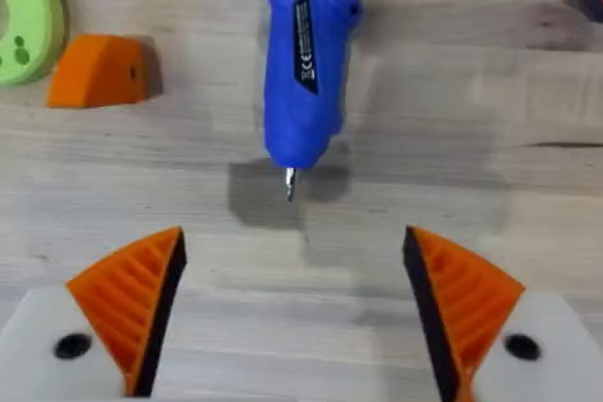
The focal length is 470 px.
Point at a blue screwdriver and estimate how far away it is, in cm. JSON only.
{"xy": [313, 23], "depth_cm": 25.7}
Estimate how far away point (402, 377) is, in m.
0.370
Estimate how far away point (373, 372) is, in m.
0.370
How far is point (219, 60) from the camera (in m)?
0.306
